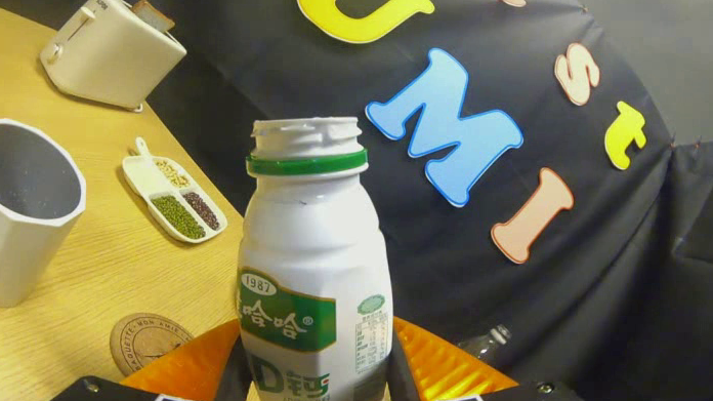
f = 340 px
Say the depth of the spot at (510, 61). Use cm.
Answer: Approx. 55.6 cm.
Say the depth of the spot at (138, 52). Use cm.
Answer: Approx. 36.6 cm.
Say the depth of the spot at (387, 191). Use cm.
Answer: Approx. 57.7 cm.
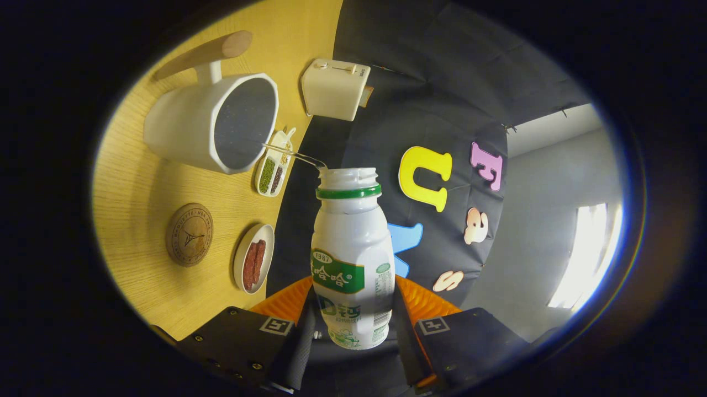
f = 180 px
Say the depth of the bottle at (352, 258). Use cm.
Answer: Approx. 8.6 cm.
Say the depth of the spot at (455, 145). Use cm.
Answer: Approx. 67.9 cm.
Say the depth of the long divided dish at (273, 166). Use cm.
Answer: Approx. 34.0 cm.
